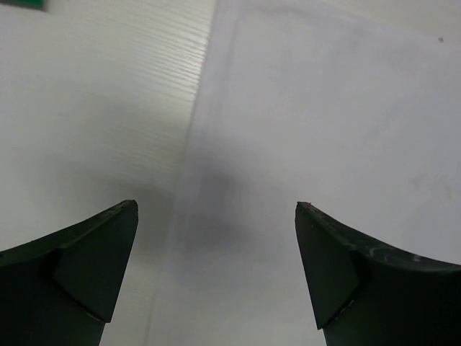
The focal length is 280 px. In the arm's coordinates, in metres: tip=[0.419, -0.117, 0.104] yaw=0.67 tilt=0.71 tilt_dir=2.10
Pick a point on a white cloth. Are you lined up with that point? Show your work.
White cloth: pixel (328, 107)
Going straight down, the gripper lands at: (207, 176)
Gap right in the picture ~ 0.100 m
Gap up in the picture ~ 0.056 m
Picture right, in the arm's axes = (cos(yaw), sin(yaw)) = (cos(0.67), sin(0.67)) = (0.784, 0.621)
Picture up, in the arm's axes = (-sin(yaw), cos(yaw)) = (-0.621, 0.784)
Move = gap right * picture right + gap up * picture up = 0.100 * (0.784, 0.621) + 0.056 * (-0.621, 0.784) = (0.044, 0.106) m
New position = tip + move = (0.419, -0.117) + (0.044, 0.106) = (0.463, -0.011) m
Length of the move = sqrt(0.044**2 + 0.106**2) = 0.115 m
Lined up (within 0.02 m)? 0.115 >= 0.02, so no
